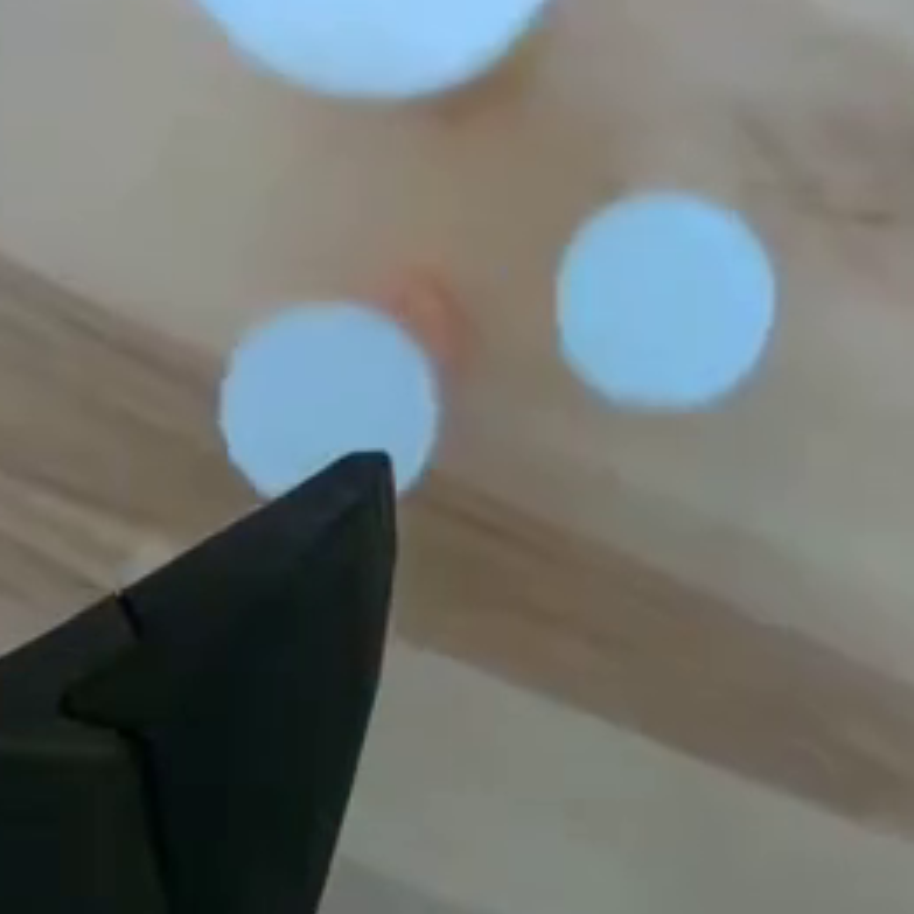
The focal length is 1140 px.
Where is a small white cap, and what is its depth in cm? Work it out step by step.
Position in the image: (334, 383)
Endpoints: (220, 403), (437, 391)
Apparent span = sqrt((437 - 220)^2 + (403 - 391)^2) = 217 px
Real span: about 2.7 cm
Distance = focal length * real span / apparent span = 1140 * 2.7 / 217 = 14.2 cm
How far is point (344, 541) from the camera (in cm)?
8.8
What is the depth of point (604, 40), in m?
0.198
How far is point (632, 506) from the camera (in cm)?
20.8
